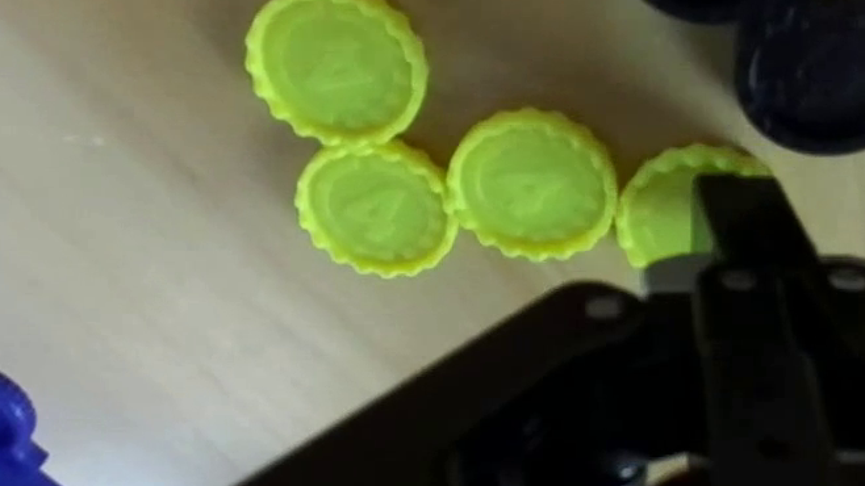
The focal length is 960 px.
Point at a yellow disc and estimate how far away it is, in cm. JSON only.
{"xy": [338, 66], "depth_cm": 16.8}
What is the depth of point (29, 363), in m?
0.233
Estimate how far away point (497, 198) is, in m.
0.178
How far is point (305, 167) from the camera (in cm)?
18.8
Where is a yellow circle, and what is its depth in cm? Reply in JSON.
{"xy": [380, 221], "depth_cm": 18.4}
